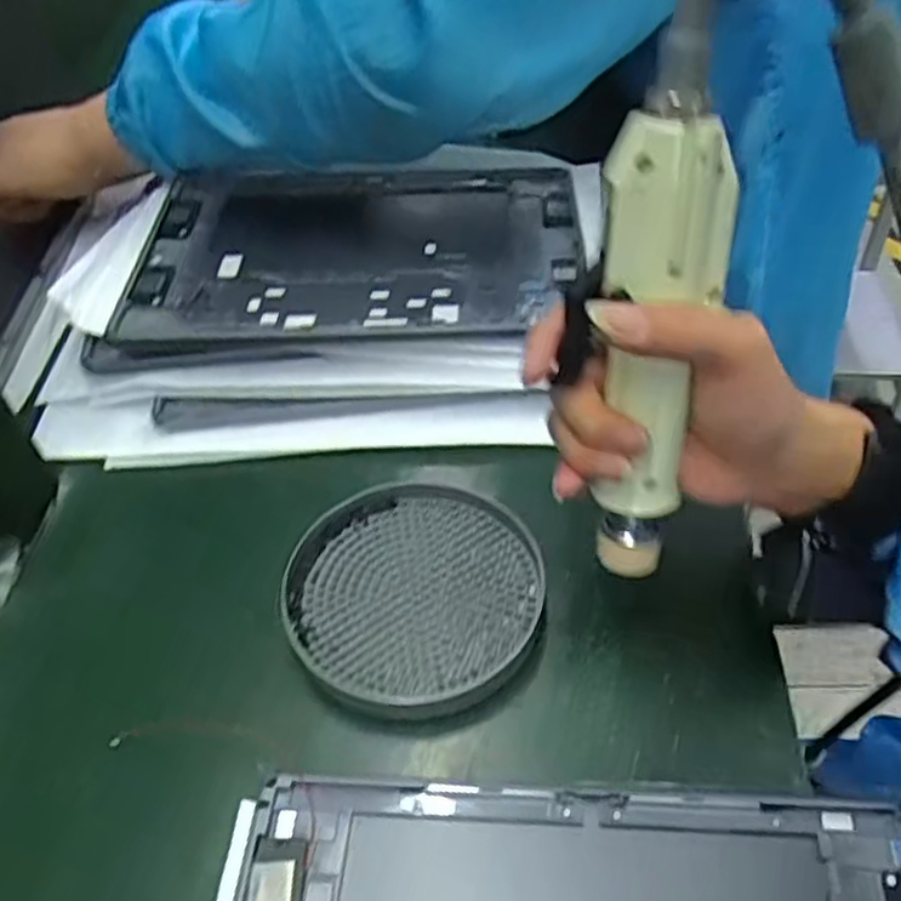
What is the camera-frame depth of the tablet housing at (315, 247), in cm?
48.3
